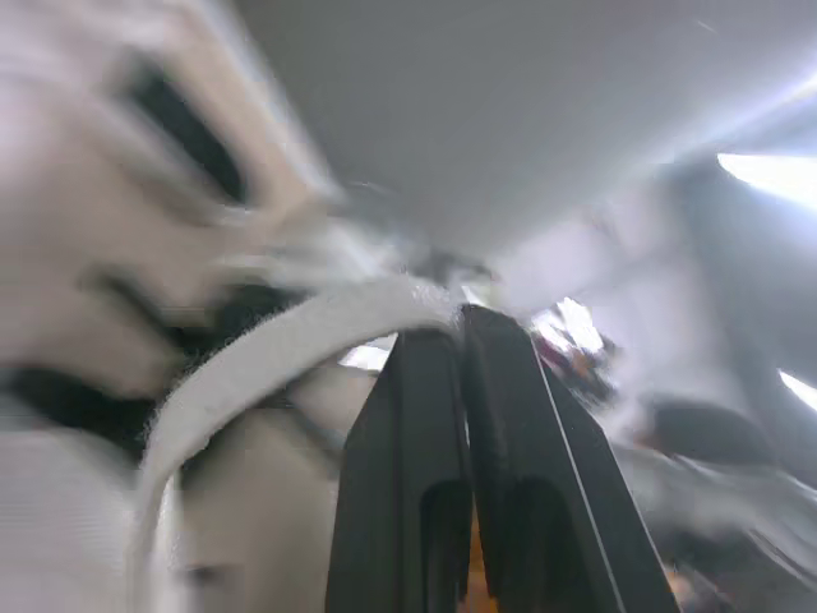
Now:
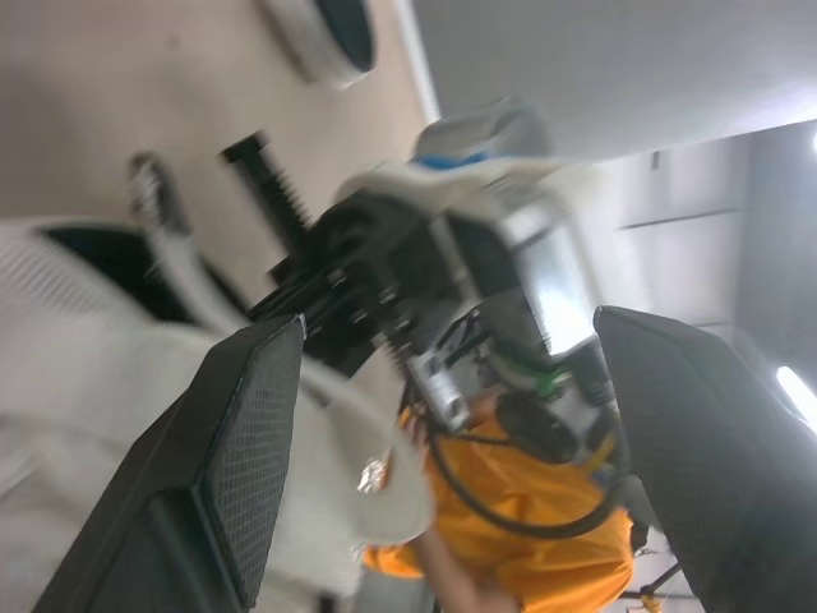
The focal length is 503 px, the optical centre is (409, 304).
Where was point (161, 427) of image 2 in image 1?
on the gripper
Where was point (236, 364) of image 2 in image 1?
on the gripper
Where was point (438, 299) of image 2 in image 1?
hidden
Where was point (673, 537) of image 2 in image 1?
on the gripper
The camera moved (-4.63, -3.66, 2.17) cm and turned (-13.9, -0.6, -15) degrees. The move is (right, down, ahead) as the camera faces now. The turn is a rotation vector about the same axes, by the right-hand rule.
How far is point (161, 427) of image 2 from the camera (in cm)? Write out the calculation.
In image 1: it moves with the camera, so can't triangulate
Depth ≈ 6.5 cm
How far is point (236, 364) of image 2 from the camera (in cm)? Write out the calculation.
In image 1: it moves with the camera, so can't triangulate
Depth ≈ 7.3 cm
